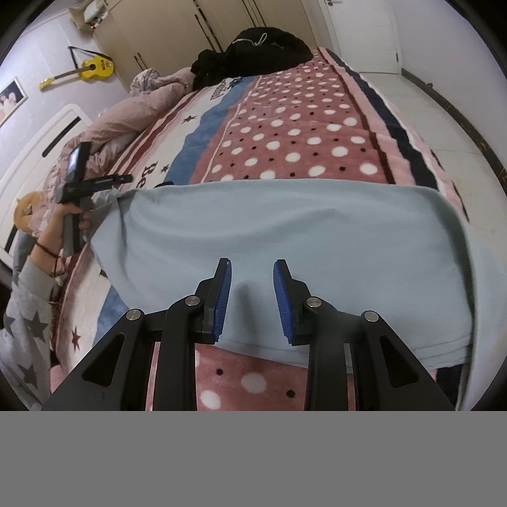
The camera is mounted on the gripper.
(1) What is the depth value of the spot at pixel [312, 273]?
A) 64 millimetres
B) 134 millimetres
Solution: B
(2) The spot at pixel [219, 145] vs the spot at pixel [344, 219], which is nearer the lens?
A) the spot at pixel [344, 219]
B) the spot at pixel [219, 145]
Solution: A
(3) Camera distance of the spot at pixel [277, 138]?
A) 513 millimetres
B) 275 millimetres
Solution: B
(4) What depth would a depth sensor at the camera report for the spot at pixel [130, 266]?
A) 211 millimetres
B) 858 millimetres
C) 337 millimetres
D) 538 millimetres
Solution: A
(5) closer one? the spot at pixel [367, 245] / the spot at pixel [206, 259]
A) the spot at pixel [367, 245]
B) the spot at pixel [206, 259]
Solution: A
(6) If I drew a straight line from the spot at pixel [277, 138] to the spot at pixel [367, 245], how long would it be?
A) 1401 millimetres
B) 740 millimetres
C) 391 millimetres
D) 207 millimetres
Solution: D
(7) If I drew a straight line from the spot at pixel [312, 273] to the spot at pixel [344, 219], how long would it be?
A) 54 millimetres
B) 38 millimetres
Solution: A
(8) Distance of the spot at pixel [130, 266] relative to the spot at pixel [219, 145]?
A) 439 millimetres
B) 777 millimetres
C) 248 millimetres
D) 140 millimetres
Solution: C
